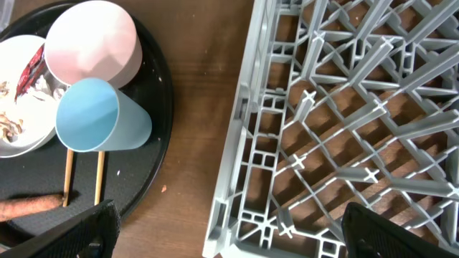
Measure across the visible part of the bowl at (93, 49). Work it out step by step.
Actual size ~ 12.3 cm
Edges: (46, 40), (140, 46)
Apparent size = sqrt((140 - 46)**2 + (46 - 40)**2) = 94 px
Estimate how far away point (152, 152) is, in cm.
30.3
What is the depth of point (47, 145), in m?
0.34
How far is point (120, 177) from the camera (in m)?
0.30
